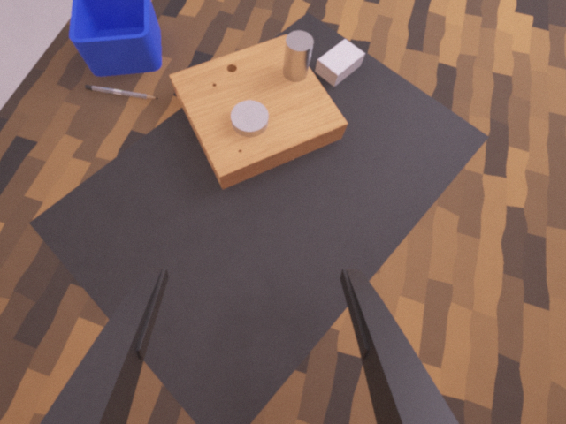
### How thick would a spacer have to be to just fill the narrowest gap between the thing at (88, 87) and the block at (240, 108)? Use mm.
About 27 mm

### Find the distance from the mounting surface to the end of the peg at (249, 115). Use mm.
About 13 mm

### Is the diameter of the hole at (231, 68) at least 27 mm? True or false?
False

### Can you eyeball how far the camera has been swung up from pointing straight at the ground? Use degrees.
About 21°

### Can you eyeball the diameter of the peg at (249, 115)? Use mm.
About 49 mm

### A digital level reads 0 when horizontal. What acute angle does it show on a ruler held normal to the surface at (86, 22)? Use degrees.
About 1°

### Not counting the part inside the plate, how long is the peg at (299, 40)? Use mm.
About 54 mm

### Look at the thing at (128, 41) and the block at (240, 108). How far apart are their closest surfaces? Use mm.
About 55 mm

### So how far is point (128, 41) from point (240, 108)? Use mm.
About 191 mm

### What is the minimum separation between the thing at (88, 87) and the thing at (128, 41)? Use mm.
About 22 mm

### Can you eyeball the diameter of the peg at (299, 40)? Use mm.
About 36 mm

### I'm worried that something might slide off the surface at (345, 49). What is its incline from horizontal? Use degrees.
About 0°

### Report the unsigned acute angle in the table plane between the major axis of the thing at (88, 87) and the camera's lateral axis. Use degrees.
About 9°

